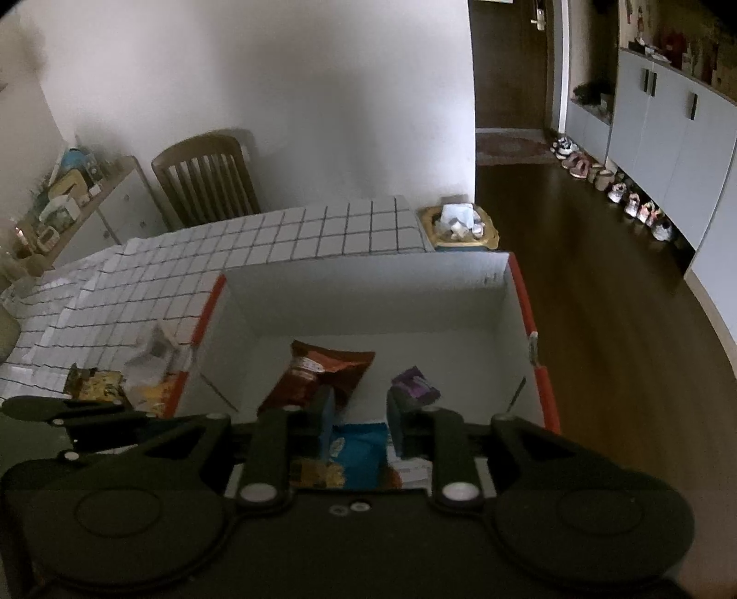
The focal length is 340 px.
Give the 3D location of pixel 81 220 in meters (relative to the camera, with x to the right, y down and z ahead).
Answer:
(-0.923, -0.308, 0.817)

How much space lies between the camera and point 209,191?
3.828 feet

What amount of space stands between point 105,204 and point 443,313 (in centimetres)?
119.6

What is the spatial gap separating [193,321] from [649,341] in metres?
1.57

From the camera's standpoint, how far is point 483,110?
226.2cm

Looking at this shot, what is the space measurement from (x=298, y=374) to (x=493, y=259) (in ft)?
0.64

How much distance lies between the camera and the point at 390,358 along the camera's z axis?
347 millimetres

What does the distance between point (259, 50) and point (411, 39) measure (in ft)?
1.54

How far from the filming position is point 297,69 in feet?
2.84

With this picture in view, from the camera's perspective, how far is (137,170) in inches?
41.75

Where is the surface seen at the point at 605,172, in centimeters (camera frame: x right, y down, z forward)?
(158.5, -92.4, 167.4)

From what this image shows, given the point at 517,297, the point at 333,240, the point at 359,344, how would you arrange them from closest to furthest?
the point at 517,297, the point at 359,344, the point at 333,240

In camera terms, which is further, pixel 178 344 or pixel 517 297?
pixel 178 344

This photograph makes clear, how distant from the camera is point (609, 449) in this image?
85.5 centimetres

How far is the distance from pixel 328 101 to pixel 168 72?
0.59 metres

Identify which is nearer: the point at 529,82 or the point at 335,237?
the point at 335,237

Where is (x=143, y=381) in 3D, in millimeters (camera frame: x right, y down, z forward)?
(-251, 77, 332)

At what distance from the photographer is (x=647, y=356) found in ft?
3.34

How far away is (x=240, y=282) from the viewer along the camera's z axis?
0.33 meters

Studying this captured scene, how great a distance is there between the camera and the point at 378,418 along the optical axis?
307 millimetres

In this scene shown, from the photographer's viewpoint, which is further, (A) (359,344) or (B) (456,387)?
(A) (359,344)

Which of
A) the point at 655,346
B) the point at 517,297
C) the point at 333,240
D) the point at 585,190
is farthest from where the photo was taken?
the point at 585,190

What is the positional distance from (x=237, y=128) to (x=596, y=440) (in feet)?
5.34
